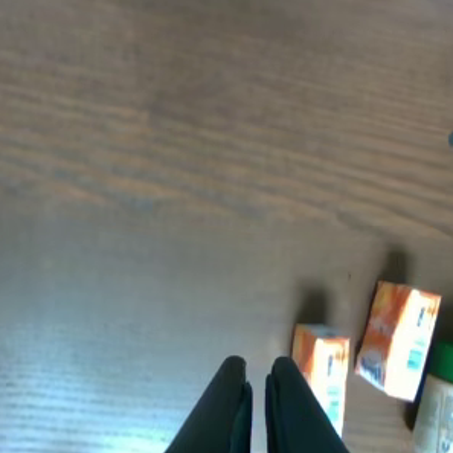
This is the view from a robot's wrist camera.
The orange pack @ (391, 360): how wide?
Approx. 4.8 centimetres.
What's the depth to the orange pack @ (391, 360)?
Approx. 33.8 centimetres.
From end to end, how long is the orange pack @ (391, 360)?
Approx. 7.2 centimetres.
